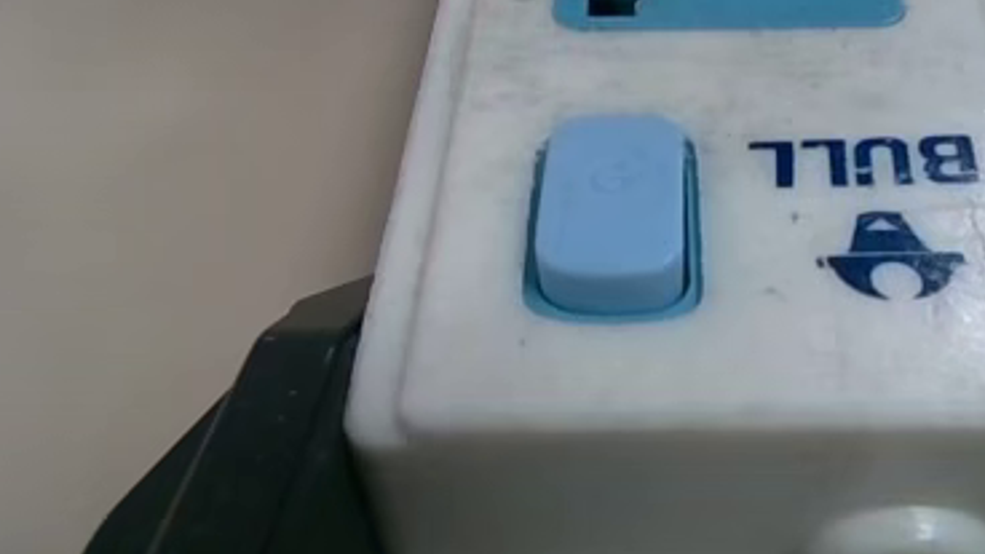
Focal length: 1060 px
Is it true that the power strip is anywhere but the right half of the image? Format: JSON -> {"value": "no"}
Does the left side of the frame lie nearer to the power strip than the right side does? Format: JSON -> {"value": "no"}
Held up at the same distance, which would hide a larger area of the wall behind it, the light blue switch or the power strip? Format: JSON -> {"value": "the power strip"}
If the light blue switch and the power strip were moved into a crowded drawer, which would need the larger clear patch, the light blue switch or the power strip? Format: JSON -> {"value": "the power strip"}
